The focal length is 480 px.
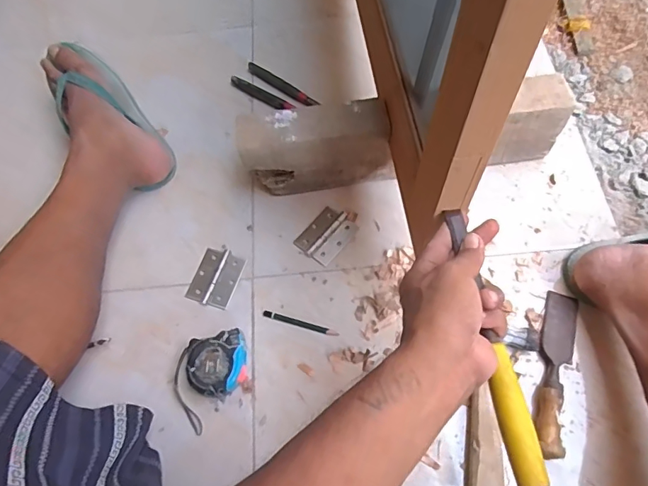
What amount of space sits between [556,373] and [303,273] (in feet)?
1.076

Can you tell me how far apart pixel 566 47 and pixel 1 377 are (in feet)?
3.026

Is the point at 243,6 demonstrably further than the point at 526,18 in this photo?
Yes

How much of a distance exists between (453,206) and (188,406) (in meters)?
0.382

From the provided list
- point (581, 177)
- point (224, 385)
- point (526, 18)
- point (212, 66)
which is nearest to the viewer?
point (526, 18)

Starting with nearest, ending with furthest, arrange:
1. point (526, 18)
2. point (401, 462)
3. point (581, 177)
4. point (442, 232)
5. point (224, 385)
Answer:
point (526, 18) → point (401, 462) → point (442, 232) → point (224, 385) → point (581, 177)

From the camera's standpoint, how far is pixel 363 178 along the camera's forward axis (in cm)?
66.9

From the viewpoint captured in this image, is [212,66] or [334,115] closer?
[334,115]

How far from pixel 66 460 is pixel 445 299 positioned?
0.378 m

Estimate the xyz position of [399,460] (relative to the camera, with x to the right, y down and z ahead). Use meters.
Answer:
(0.051, 0.146, 0.323)

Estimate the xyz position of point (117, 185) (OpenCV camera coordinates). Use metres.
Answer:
(-0.270, -0.076, 0.625)

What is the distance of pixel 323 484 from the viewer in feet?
0.992

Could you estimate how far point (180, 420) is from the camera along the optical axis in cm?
56.2

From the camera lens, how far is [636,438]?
0.526m

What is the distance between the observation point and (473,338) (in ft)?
1.145

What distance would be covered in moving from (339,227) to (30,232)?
376mm

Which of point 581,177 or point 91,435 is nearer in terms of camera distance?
point 91,435

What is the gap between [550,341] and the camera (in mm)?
575

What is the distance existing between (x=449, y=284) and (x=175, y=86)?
62.0 cm

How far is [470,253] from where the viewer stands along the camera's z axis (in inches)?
16.02

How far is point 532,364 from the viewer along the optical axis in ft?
1.871

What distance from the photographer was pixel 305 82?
78.9cm

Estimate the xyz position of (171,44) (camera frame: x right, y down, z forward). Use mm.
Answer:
(-264, -345, 822)
